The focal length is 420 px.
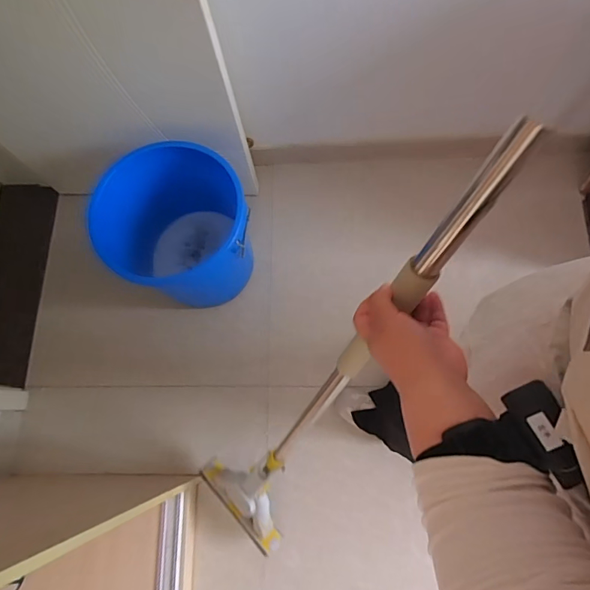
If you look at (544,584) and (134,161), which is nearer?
(544,584)

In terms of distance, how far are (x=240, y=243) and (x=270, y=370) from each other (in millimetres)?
444

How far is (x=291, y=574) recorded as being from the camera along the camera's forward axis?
1.169 m

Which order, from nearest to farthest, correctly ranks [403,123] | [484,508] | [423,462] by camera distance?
1. [484,508]
2. [423,462]
3. [403,123]

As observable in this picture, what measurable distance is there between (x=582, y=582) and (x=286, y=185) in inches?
53.87

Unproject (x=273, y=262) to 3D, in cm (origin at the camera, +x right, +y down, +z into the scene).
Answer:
(-7.2, -10.6, 137.8)

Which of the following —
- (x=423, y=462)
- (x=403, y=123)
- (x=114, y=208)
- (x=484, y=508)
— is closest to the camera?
(x=484, y=508)

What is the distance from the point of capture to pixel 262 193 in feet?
4.760

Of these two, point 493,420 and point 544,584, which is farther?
point 493,420

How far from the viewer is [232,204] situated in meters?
1.338

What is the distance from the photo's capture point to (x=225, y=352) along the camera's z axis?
51.76 inches

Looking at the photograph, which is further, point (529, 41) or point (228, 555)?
point (228, 555)

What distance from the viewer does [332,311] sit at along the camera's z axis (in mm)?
1322

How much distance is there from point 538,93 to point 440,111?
0.243 meters

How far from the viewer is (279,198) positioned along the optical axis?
146.9cm

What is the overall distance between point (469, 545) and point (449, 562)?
0.018 m

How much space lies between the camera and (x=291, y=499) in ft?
3.859

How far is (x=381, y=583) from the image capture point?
1138mm

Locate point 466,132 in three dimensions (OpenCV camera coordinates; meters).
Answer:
(0.514, -0.489, 1.253)

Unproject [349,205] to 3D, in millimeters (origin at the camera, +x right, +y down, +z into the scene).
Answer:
(197, -325, 1515)

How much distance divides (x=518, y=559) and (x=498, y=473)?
0.162ft

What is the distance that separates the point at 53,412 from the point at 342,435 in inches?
34.71

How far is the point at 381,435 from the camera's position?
117.9 centimetres
